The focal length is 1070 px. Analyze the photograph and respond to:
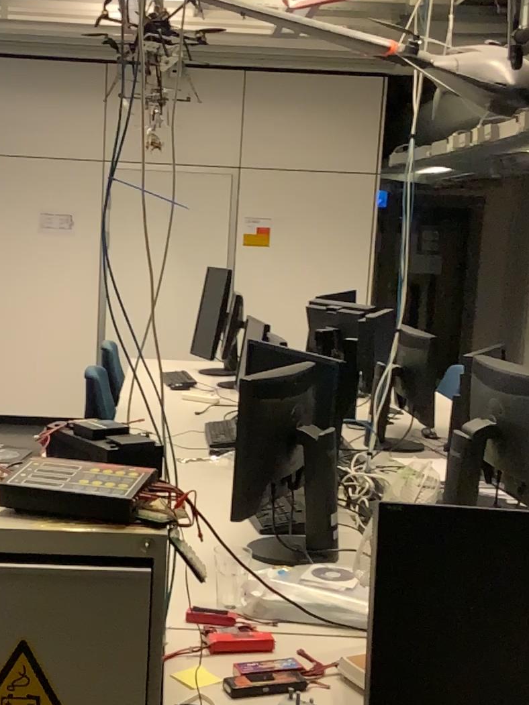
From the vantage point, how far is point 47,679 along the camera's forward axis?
1561 millimetres

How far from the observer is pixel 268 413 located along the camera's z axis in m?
2.73

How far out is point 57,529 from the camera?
1603 millimetres

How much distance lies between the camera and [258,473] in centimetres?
274

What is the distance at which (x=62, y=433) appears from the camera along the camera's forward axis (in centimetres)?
200

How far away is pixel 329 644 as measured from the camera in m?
2.17

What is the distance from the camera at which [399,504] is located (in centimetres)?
183
